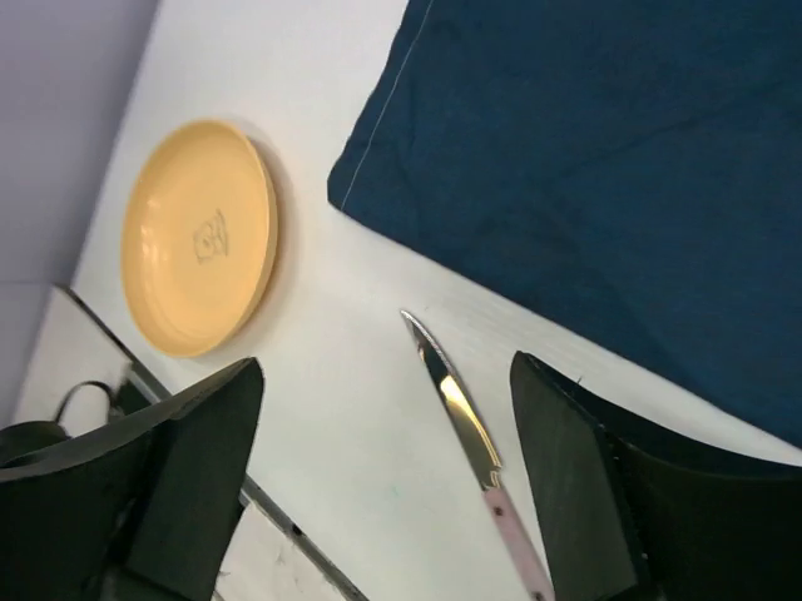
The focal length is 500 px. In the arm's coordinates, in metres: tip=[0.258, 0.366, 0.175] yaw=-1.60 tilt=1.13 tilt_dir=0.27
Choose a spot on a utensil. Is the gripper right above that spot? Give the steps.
Utensil: pixel (471, 432)
Spot straight below the gripper: (535, 375)
Gap right in the image ~ -0.039 m
Gap up in the image ~ -0.031 m
Image right, in the arm's axes = (cos(yaw), sin(yaw)) = (cos(-1.60), sin(-1.60)) = (-0.029, -1.000)
Image up, in the arm's axes = (-sin(yaw), cos(yaw)) = (1.000, -0.029)
Move = gap right * image right + gap up * image up = -0.039 * (-0.029, -1.000) + (-0.031) * (1.000, -0.029) = (-0.030, 0.040) m
Goal = tip + move = (0.258, 0.366) + (-0.030, 0.040) = (0.228, 0.406) m
Length of the move = sqrt((-0.030)**2 + 0.040**2) = 0.050 m
Lined up (within 0.02 m)? 0.050 >= 0.02, so no
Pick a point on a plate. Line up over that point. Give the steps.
Plate: pixel (202, 226)
Spot straight below the gripper: (535, 375)
Gap right in the image ~ -0.276 m
Gap up in the image ~ 0.133 m
Image right, in the arm's axes = (cos(yaw), sin(yaw)) = (cos(-1.60), sin(-1.60)) = (-0.029, -1.000)
Image up, in the arm's axes = (-sin(yaw), cos(yaw)) = (1.000, -0.029)
Move = gap right * image right + gap up * image up = -0.276 * (-0.029, -1.000) + 0.133 * (1.000, -0.029) = (0.141, 0.272) m
Goal = tip + move = (0.258, 0.366) + (0.141, 0.272) = (0.399, 0.638) m
Length of the move = sqrt(0.141**2 + 0.272**2) = 0.306 m
Lined up before the move (within 0.02 m)? 0.306 >= 0.02, so no
